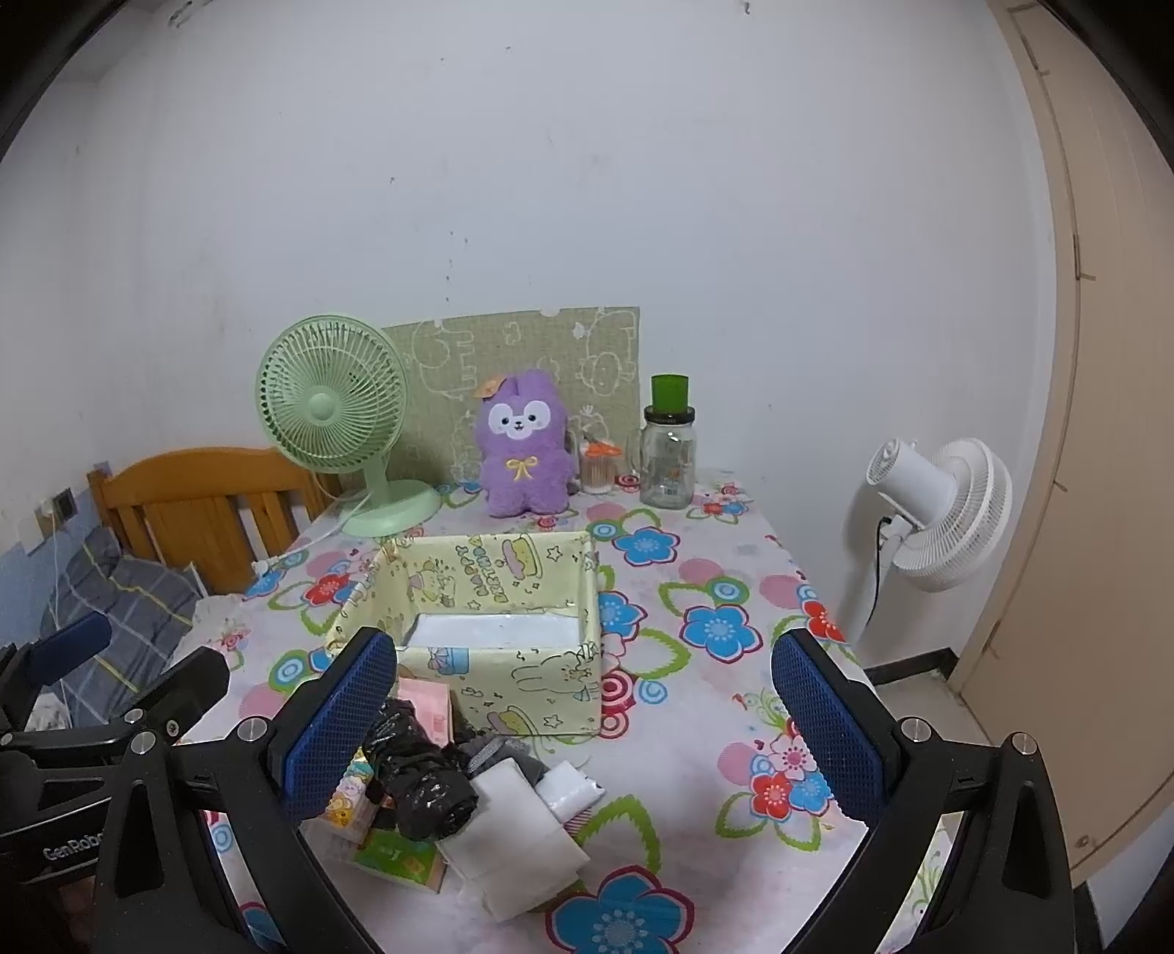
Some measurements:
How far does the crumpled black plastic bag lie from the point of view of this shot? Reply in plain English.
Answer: The crumpled black plastic bag is at a depth of 205 millimeters.
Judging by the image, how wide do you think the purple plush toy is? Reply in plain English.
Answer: The width of the purple plush toy is 129 millimeters.
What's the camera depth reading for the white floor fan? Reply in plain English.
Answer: By my estimate, the white floor fan is 594 millimeters from the camera.
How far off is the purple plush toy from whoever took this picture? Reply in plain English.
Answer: The distance between the camera and the purple plush toy comes out to 625 millimeters.
